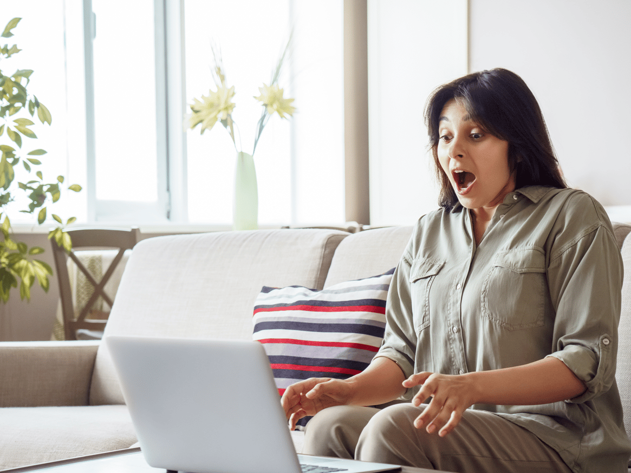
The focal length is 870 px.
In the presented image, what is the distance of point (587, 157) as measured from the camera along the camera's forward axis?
188 inches

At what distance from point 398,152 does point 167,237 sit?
321 centimetres

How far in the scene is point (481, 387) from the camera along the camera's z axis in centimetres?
115

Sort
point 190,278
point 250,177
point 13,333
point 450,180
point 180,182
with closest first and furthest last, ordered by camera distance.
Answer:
1. point 450,180
2. point 190,278
3. point 250,177
4. point 13,333
5. point 180,182

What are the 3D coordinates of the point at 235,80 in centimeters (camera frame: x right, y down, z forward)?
(-51, -100, 556)

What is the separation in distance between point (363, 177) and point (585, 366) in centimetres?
465

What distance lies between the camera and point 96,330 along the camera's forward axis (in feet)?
12.1

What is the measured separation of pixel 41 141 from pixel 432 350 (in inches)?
139

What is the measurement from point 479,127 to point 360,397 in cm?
48

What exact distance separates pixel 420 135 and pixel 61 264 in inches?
102

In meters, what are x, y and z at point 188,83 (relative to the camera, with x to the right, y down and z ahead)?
(-0.77, -0.93, 5.30)

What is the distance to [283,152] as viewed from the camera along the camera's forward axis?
5.86m

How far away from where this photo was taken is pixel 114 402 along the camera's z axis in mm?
2312

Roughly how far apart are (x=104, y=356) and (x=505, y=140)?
1.38 metres

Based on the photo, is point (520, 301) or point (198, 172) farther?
point (198, 172)

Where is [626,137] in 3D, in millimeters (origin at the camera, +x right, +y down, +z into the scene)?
(1639, -520, 4596)

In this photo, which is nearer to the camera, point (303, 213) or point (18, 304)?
point (18, 304)

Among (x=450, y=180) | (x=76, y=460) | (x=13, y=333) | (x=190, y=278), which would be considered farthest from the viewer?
(x=13, y=333)

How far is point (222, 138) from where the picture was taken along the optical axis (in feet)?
17.8

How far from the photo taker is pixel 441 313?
1.44 m

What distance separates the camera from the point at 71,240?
3653 mm

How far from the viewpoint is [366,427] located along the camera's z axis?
3.97 ft

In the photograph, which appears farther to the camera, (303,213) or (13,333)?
(303,213)
